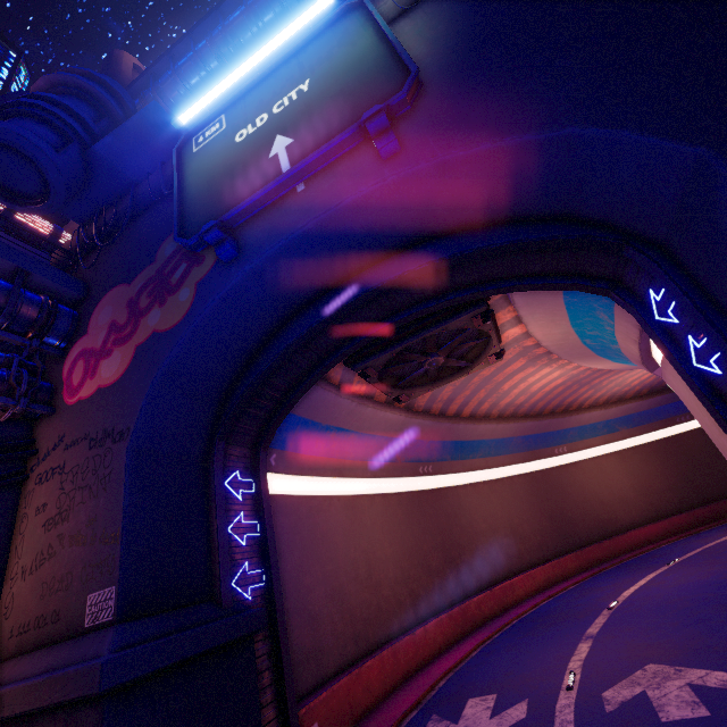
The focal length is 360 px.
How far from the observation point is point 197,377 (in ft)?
35.8

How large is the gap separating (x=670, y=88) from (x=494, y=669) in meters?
17.6

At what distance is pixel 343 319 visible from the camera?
12.2 m

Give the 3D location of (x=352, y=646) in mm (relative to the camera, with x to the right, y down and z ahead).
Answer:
(-419, 10995, 14102)

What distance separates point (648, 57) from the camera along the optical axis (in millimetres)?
6703

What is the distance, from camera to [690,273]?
24.1 feet

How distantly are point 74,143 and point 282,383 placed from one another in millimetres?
10686

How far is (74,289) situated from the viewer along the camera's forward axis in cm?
1303

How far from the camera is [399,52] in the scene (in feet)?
29.1

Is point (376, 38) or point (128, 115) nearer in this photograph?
point (376, 38)

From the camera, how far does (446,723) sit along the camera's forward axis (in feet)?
34.3

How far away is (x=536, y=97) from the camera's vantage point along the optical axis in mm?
7508

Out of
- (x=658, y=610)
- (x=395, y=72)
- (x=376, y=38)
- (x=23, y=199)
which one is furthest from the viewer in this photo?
(x=658, y=610)

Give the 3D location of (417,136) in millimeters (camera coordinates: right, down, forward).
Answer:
(1283, -5387, 8641)

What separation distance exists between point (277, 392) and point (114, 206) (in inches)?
386

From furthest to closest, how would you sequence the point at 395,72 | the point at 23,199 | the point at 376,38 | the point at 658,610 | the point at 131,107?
the point at 131,107 > the point at 658,610 > the point at 23,199 > the point at 376,38 > the point at 395,72

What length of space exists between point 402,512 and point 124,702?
16.1 meters

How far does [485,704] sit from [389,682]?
15.0ft

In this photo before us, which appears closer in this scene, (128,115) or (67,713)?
(67,713)

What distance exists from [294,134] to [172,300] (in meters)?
5.85

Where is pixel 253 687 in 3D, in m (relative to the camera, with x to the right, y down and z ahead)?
(-2.74, 8.12, 9.10)

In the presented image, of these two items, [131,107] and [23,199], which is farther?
[131,107]

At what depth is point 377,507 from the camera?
1975 centimetres
